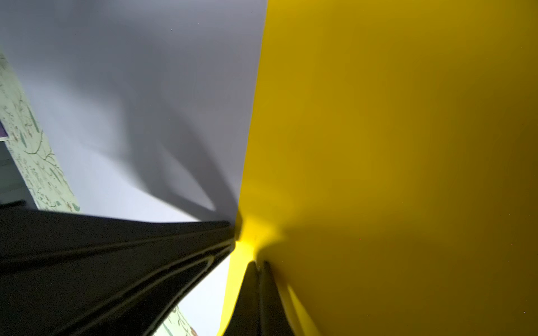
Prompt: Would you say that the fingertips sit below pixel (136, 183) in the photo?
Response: yes

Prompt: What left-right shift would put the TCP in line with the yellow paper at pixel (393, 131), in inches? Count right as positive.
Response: 1.4

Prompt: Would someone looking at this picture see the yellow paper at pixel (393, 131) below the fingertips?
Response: no

